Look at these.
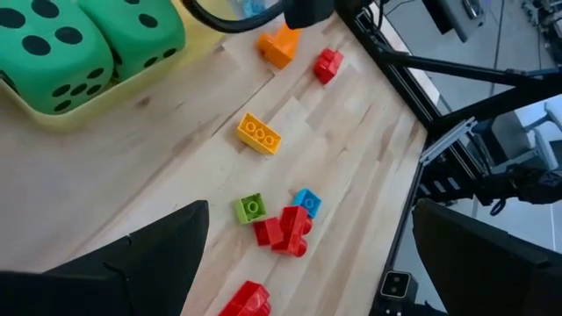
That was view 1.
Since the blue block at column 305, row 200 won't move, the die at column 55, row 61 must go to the right in the image to meet it.
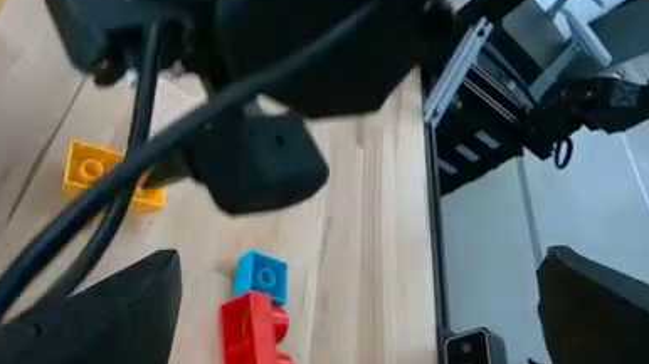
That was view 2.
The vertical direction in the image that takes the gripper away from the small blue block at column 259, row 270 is up.
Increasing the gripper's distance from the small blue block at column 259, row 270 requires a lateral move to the right.
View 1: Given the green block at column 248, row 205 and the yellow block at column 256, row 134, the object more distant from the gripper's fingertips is the yellow block.
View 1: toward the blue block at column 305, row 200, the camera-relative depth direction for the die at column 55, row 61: farther
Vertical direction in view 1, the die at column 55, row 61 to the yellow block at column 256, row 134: down.
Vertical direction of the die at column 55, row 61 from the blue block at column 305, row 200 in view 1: up
